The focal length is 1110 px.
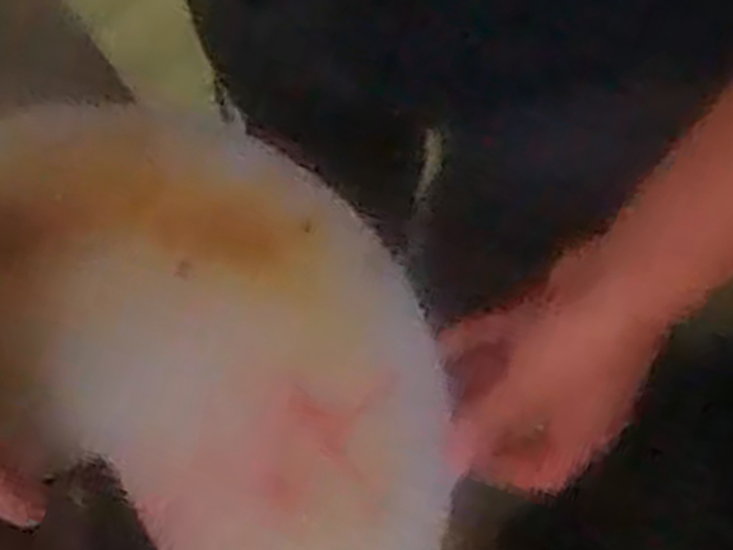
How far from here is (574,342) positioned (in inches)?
20.62

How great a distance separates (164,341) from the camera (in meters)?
0.572

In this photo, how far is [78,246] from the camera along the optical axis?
23.03 inches

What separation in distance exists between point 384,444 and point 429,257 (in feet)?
0.738

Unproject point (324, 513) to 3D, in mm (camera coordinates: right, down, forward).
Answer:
(-22, 122, 563)

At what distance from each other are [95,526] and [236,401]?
0.097 metres

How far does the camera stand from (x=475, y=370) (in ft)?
1.860

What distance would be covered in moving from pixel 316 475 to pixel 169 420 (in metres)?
0.081

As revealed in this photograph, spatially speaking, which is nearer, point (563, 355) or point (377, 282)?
point (563, 355)

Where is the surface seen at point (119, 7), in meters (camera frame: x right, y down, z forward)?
(-0.151, -0.161, 0.682)

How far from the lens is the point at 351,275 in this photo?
23.22 inches

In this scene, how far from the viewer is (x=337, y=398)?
1.890 feet

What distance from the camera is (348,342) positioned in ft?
1.908

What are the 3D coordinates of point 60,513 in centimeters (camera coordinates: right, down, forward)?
(-14.8, 11.5, 51.9)

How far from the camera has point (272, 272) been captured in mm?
591

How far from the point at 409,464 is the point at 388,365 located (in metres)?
0.052

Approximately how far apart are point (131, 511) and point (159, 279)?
12.4cm

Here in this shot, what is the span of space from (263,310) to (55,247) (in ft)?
0.380

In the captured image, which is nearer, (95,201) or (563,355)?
(563,355)

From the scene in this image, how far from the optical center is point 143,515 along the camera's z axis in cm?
54.4
